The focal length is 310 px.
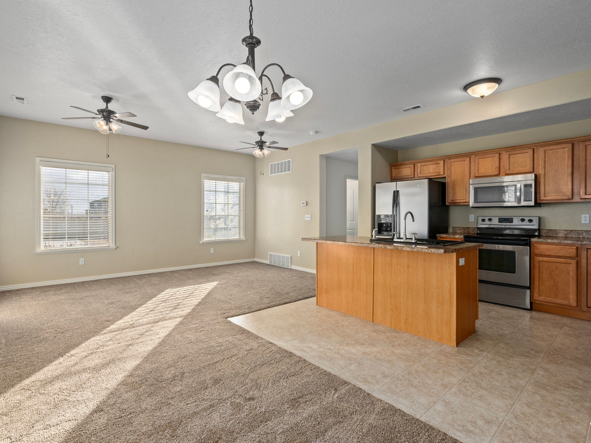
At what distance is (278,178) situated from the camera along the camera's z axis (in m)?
7.51

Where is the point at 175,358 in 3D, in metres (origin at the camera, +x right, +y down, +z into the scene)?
(-1.03, 1.17, 2.62)

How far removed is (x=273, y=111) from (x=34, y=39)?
95.7 inches

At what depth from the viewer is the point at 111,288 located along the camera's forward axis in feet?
16.4

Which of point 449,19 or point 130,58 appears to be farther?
point 130,58

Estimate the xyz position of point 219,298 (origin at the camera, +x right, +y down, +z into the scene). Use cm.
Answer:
(-112, 113, 450)

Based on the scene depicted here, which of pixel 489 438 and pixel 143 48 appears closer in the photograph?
pixel 489 438

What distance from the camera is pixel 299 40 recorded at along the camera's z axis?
2.83 meters

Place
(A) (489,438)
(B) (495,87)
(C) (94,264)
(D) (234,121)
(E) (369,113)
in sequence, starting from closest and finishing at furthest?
(A) (489,438) → (D) (234,121) → (B) (495,87) → (E) (369,113) → (C) (94,264)

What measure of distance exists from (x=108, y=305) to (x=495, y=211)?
19.1 ft

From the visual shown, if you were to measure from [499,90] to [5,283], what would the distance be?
25.4ft

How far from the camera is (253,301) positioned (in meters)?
4.39

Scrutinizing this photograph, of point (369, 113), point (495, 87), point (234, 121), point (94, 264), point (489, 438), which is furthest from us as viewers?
point (94, 264)

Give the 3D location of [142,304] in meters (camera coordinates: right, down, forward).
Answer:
(-2.10, 1.13, 4.17)

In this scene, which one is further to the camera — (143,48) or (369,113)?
(369,113)

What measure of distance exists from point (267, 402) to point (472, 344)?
6.89 feet

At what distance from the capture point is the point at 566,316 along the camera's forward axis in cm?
384

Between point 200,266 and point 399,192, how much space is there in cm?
462

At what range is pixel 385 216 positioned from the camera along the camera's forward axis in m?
5.40

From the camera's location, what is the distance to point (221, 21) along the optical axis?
251 cm

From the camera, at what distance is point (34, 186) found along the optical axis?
199 inches

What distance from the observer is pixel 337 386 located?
7.24 feet

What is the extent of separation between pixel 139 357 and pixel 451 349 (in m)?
2.77
